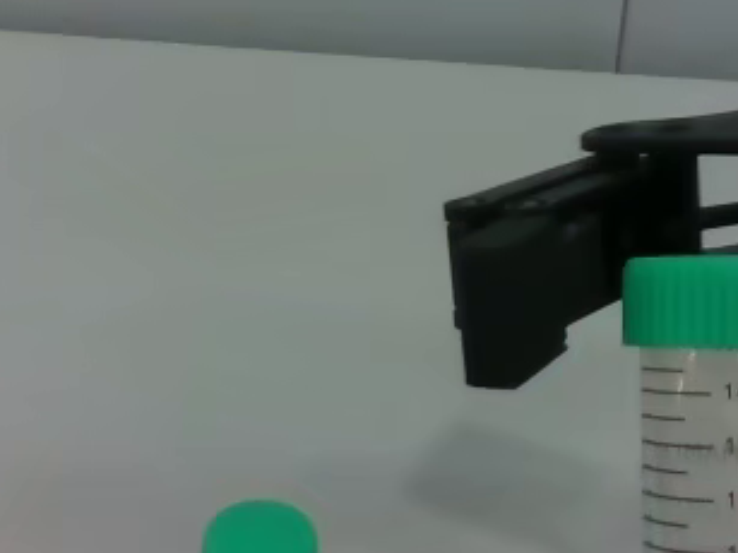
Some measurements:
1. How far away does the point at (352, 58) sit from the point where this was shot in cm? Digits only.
75.4
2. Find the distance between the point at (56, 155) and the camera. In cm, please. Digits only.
63.9
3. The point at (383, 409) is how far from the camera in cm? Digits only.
49.3
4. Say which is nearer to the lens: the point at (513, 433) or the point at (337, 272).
point at (513, 433)
